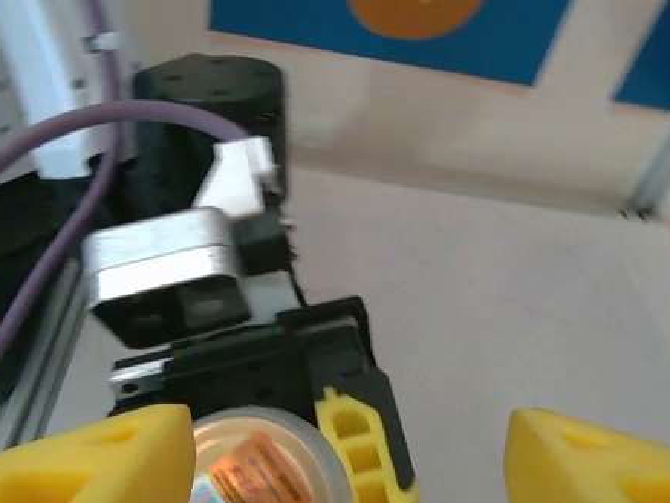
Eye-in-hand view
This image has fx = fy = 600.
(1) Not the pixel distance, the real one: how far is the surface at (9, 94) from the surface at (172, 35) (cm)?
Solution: Straight line: 33.6 cm.
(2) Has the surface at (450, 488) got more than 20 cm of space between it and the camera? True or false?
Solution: True.
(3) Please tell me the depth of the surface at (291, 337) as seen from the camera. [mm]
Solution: It's about 220 mm away.
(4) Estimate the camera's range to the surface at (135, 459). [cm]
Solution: I'd say 7.5 cm.
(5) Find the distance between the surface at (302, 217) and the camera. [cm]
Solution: 67.7 cm or so.
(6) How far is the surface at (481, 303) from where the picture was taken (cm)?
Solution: Its depth is about 63.7 cm.
